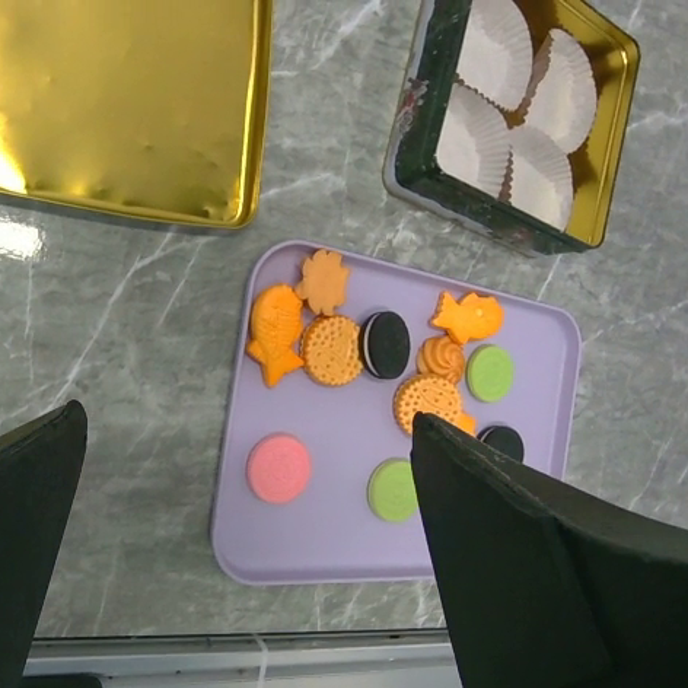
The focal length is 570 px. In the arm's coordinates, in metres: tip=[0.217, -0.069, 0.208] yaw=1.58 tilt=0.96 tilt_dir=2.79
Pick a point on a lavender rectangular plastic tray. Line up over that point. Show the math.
Lavender rectangular plastic tray: pixel (324, 538)
Where the gripper would land: (107, 380)
Gap right in the image ≈ 0.145 m
Gap up in the image ≈ -0.111 m
Image right, in the arm's axes = (cos(yaw), sin(yaw)) = (cos(1.58), sin(1.58)) = (-0.009, 1.000)
Image up, in the arm's axes = (-sin(yaw), cos(yaw)) = (-1.000, -0.009)
Move = gap right * image right + gap up * image up = 0.145 * (-0.009, 1.000) + (-0.111) * (-1.000, -0.009) = (0.110, 0.146) m
New position = tip + move = (0.217, -0.069) + (0.110, 0.146) = (0.327, 0.077) m
Distance to move = sqrt(0.110^2 + 0.146^2) = 0.183 m
Lined up before moving (within 0.02 m)? 0.183 >= 0.02, so no
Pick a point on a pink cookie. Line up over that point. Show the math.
Pink cookie: pixel (279, 459)
Where the gripper would land: (107, 380)
Gap right in the image ≈ 0.107 m
Gap up in the image ≈ -0.053 m
Image right, in the arm's axes = (cos(yaw), sin(yaw)) = (cos(1.58), sin(1.58)) = (-0.009, 1.000)
Image up, in the arm's axes = (-sin(yaw), cos(yaw)) = (-1.000, -0.009)
Move = gap right * image right + gap up * image up = 0.107 * (-0.009, 1.000) + (-0.053) * (-1.000, -0.009) = (0.052, 0.107) m
New position = tip + move = (0.217, -0.069) + (0.052, 0.107) = (0.269, 0.038) m
Distance to move = sqrt(0.052^2 + 0.107^2) = 0.119 m
Lined up before moving (within 0.02 m)? 0.119 >= 0.02, so no
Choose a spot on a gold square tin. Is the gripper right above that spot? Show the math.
Gold square tin: pixel (101, 105)
Where the gripper would land: (107, 380)
Gap right in the image ≈ -0.007 m
Gap up in the image ≈ 0.155 m
Image right, in the arm's axes = (cos(yaw), sin(yaw)) = (cos(1.58), sin(1.58)) = (-0.009, 1.000)
Image up, in the arm's axes = (-sin(yaw), cos(yaw)) = (-1.000, -0.009)
Move = gap right * image right + gap up * image up = -0.007 * (-0.009, 1.000) + 0.155 * (-1.000, -0.009) = (-0.155, -0.008) m
New position = tip + move = (0.217, -0.069) + (-0.155, -0.008) = (0.062, -0.077) m
Distance to move = sqrt((-0.155)^2 + (-0.008)^2) = 0.155 m
Lined up (within 0.02 m)? 0.155 >= 0.02, so no
